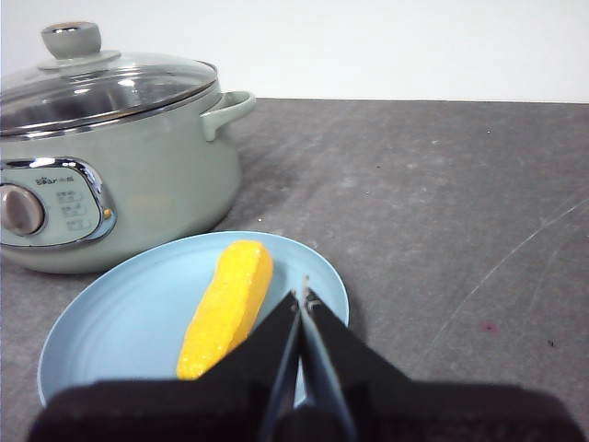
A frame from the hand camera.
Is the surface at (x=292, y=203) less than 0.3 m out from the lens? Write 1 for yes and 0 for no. 0
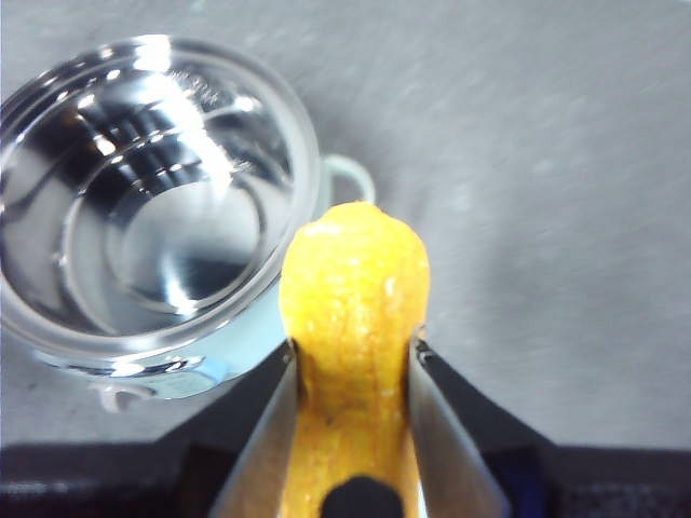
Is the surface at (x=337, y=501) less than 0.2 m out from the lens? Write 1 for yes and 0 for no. 1
